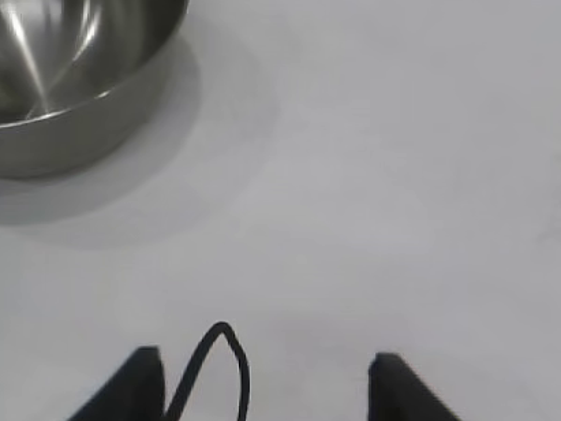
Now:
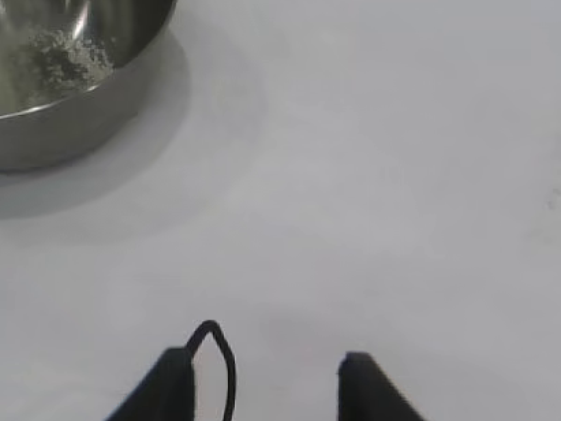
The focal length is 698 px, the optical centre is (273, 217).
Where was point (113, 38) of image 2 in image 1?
[125, 46]
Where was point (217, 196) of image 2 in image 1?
[228, 199]
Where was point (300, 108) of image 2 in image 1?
[311, 112]
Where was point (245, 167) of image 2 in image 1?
[255, 171]
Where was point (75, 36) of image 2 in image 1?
[87, 44]
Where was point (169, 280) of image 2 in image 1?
[182, 284]
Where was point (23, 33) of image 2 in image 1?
[36, 42]
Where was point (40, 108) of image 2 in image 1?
[51, 115]
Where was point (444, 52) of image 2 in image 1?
[454, 55]
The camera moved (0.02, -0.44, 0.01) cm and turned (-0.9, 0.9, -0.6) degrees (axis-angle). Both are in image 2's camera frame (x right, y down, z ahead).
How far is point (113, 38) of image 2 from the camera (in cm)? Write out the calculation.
In image 1: (125, 46)
Lens distortion: small
Corrected for the turn = (125, 46) rotated by (0.9, -0.9, 0.6) degrees = (115, 32)
Parallax in y = 32 − 38 = -6 px, too small to triangulate
Depth by eye ≈ 44.0 cm
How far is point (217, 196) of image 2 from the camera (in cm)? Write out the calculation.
In image 1: (228, 199)
Lens distortion: small
Corrected for the turn = (228, 199) rotated by (0.9, -0.9, 0.6) degrees = (217, 187)
Parallax in y = 187 − 196 = -9 px, too small to triangulate
Depth by eye ≈ 38.9 cm
